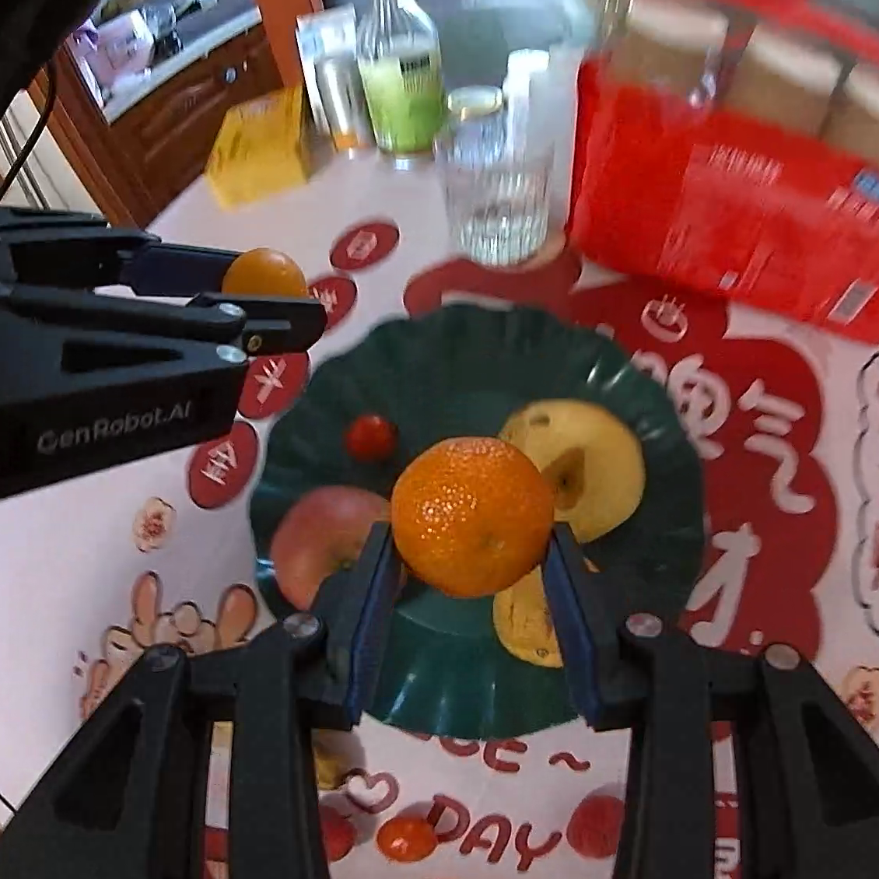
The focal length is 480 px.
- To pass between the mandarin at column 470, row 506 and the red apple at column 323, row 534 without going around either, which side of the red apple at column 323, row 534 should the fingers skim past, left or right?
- right
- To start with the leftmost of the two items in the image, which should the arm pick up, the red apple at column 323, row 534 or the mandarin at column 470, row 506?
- the red apple
